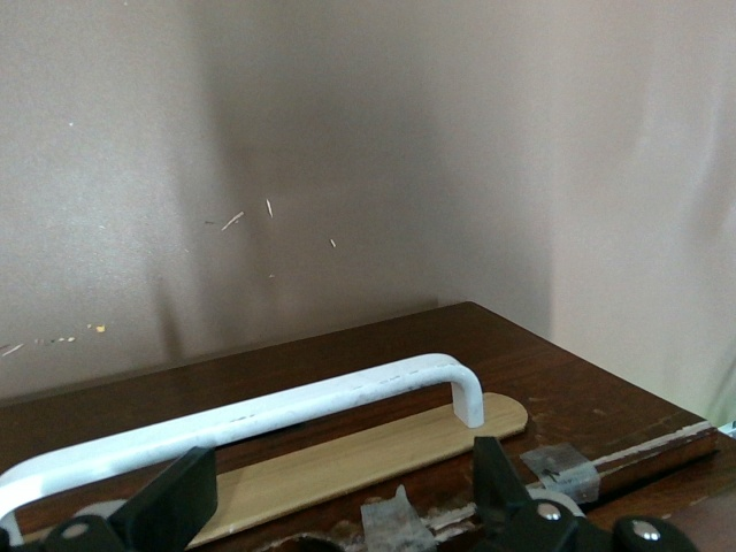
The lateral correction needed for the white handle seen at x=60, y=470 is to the left.
